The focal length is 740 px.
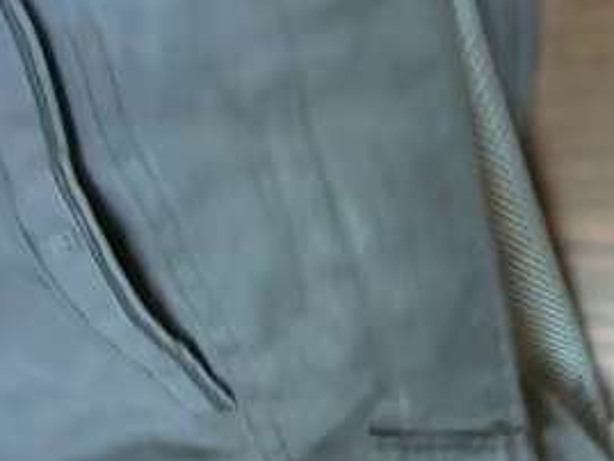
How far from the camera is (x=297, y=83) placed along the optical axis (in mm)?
205

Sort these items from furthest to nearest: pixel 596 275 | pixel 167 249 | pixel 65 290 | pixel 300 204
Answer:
pixel 65 290
pixel 167 249
pixel 300 204
pixel 596 275

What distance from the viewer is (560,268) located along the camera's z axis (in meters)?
0.20

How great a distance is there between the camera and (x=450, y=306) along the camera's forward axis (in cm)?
20.7

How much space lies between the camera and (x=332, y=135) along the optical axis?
20.5 cm

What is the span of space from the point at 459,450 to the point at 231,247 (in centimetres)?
9.2

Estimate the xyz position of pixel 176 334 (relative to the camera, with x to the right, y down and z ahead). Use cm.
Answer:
(-4.0, 3.3, 24.7)

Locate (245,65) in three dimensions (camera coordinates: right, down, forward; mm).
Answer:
(-15, -43, 209)

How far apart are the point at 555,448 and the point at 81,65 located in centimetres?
17.6

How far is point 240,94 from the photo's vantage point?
212 mm

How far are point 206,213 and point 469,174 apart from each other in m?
0.08

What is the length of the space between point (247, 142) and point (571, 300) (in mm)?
101

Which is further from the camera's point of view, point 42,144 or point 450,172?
point 42,144

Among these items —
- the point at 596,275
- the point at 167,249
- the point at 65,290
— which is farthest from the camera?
the point at 65,290

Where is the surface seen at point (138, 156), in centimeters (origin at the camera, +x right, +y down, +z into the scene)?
(-4.7, -2.1, 23.1)

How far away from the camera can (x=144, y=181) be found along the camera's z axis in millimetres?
232

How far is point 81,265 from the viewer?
0.825 feet

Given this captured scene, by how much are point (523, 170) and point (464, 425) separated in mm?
80

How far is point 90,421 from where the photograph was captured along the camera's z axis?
273 millimetres

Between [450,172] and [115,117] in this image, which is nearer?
[450,172]

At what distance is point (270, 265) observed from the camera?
0.23 meters

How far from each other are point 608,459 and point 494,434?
3.7 centimetres

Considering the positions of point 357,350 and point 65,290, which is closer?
point 357,350
